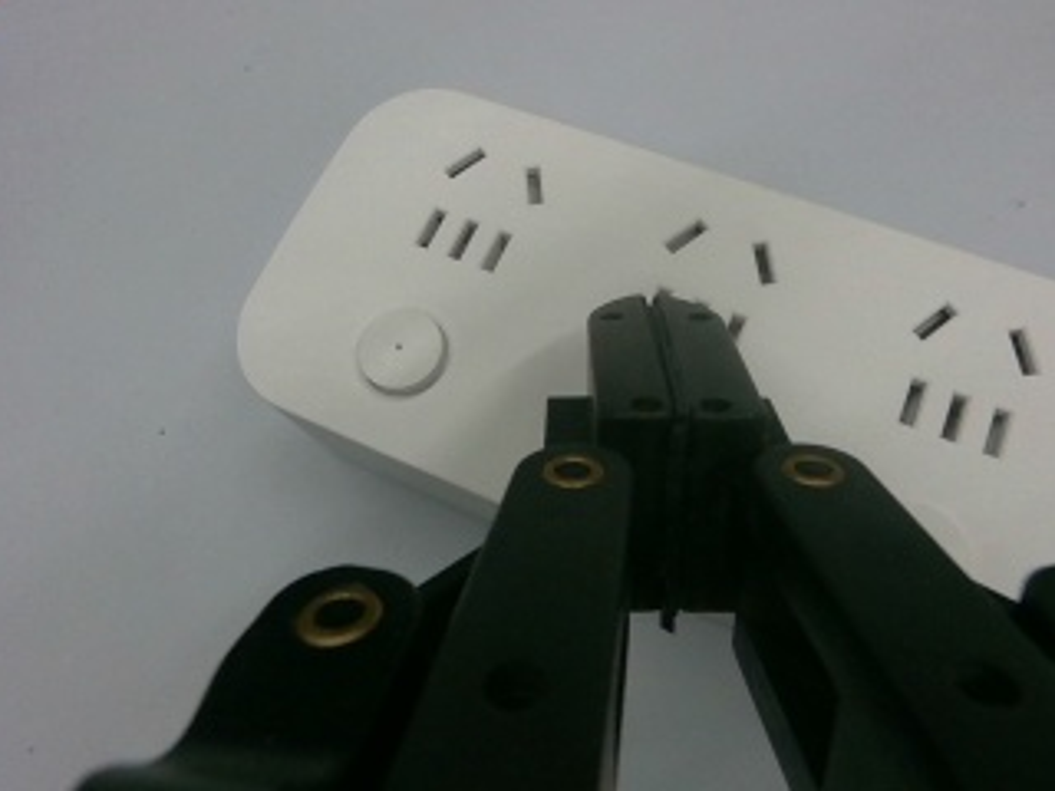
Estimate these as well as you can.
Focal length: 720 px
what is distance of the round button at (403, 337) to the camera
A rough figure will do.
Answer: ~5 inches
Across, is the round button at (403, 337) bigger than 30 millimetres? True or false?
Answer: False
